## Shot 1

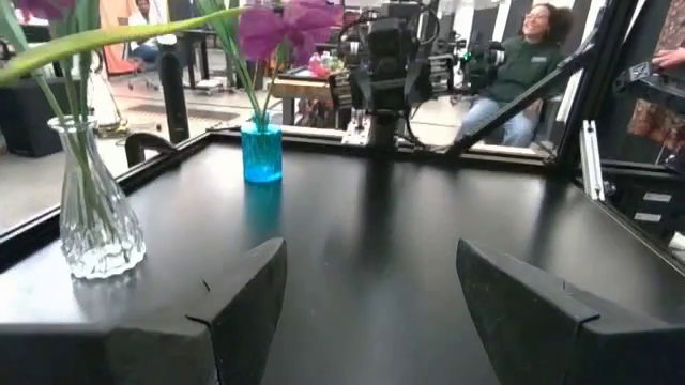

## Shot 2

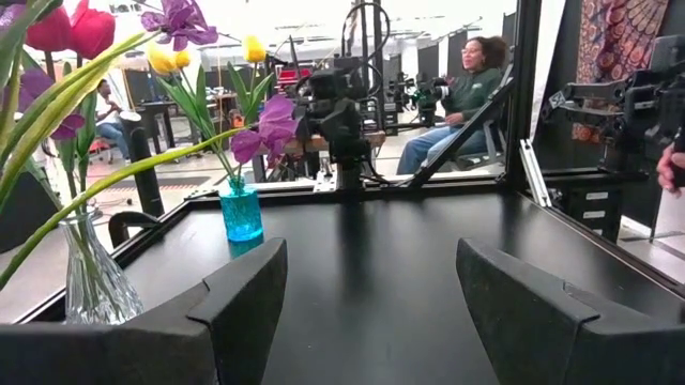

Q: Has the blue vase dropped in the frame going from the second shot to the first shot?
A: no
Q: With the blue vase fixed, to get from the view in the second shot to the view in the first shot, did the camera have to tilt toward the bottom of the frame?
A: yes
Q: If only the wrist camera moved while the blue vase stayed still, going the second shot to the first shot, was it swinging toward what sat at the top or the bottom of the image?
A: the bottom
